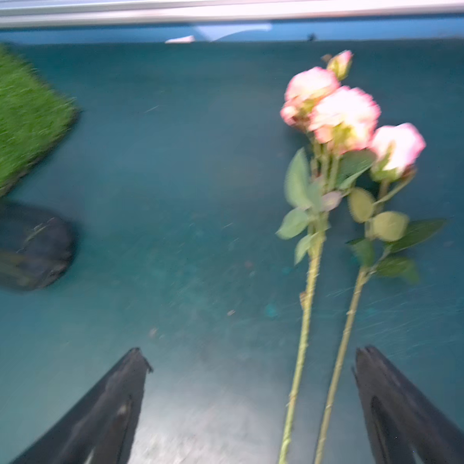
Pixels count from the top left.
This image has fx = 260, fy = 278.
- Swiping the peach-pink branch at pixel (336, 108) away from the gripper: left or right, from the camera's view?
- Right
- Sweeping right in the camera image, does the gripper travel away from or toward the pale pink rose at pixel (396, 145)?
- Toward
- To slide the pale pink rose at pixel (396, 145) away from the centre of the photo, which side of it should I push, right or left?
- Left
- Which thirds line would the peach-pink branch at pixel (336, 108) have to cross the centre of the frame to reach: left or right?
- Left
